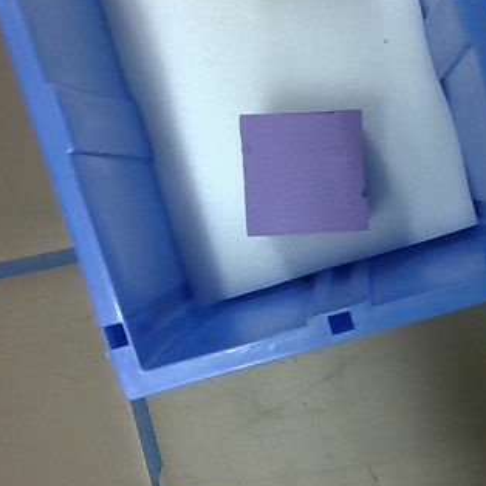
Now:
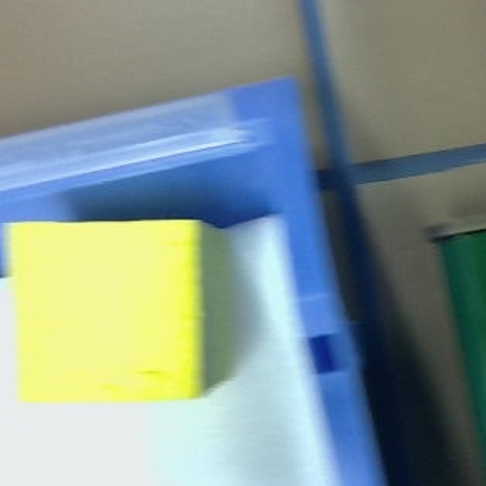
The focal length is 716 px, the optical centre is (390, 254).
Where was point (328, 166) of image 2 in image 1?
out of view
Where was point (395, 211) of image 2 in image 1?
out of view
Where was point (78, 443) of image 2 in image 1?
out of view
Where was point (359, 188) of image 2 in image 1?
out of view
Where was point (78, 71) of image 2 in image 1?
out of view
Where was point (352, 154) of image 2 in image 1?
out of view
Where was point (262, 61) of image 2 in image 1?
out of view
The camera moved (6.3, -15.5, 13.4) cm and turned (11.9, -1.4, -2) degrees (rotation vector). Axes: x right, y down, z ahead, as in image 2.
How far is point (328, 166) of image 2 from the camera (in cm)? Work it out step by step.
In image 1: out of view, so can't triangulate
Estimated depth ≈ 32.9 cm
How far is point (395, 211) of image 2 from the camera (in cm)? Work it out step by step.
In image 1: out of view, so can't triangulate
Estimated depth ≈ 32.8 cm
